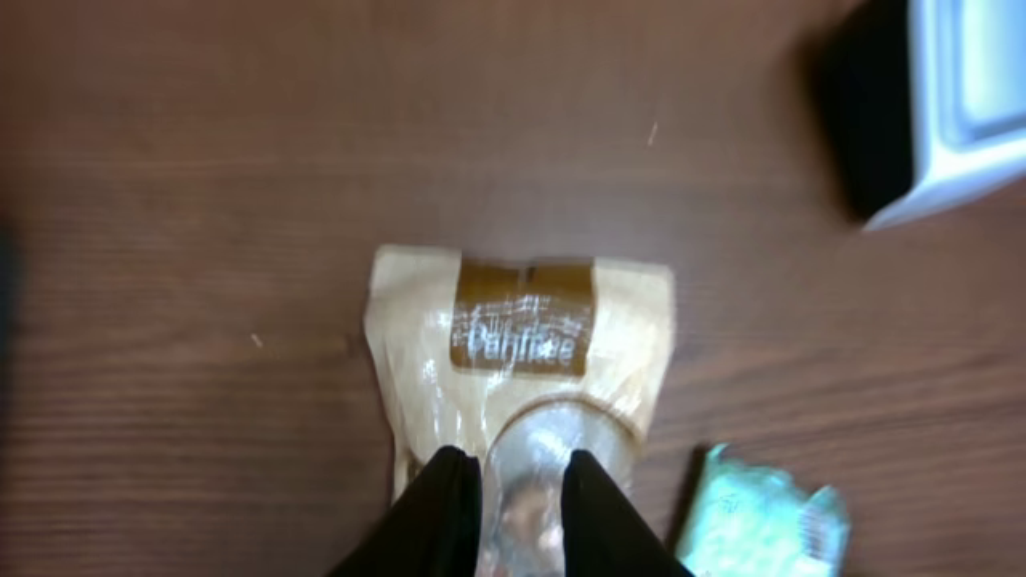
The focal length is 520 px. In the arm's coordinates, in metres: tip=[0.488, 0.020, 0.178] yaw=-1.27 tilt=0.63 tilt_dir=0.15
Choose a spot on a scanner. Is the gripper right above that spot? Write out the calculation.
Scanner: at (962, 96)
Going straight down, the gripper lands at: (475, 413)
Offset right in the image ~ 0.218 m
Offset up in the image ~ 0.146 m
Image right, in the arm's axes = (cos(yaw), sin(yaw)) = (cos(-1.27), sin(-1.27)) = (0.296, -0.955)
Image up, in the arm's axes = (-sin(yaw), cos(yaw)) = (0.955, 0.296)
Move = offset right * image right + offset up * image up = 0.218 * (0.296, -0.955) + 0.146 * (0.955, 0.296) = (0.204, -0.165) m
Target = tip + move = (0.488, 0.020) + (0.204, -0.165) = (0.692, -0.145) m
Distance to move = sqrt(0.204**2 + (-0.165)**2) = 0.262 m
Lined up (within 0.02 m)? 0.262 >= 0.02, so no
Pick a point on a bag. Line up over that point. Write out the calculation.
Bag: at (521, 329)
Going straight down, the gripper lands at: (475, 413)
Offset right in the image ~ 0.022 m
Offset up in the image ~ 0.039 m
Image right, in the arm's axes = (cos(yaw), sin(yaw)) = (cos(-1.27), sin(-1.27)) = (0.296, -0.955)
Image up, in the arm's axes = (-sin(yaw), cos(yaw)) = (0.955, 0.296)
Move = offset right * image right + offset up * image up = 0.022 * (0.296, -0.955) + 0.039 * (0.955, 0.296) = (0.044, -0.009) m
Target = tip + move = (0.488, 0.020) + (0.044, -0.009) = (0.532, 0.011) m
Distance to move = sqrt(0.044**2 + (-0.009)**2) = 0.045 m
Lined up before the move (within 0.02 m)? 0.045 >= 0.02, so no
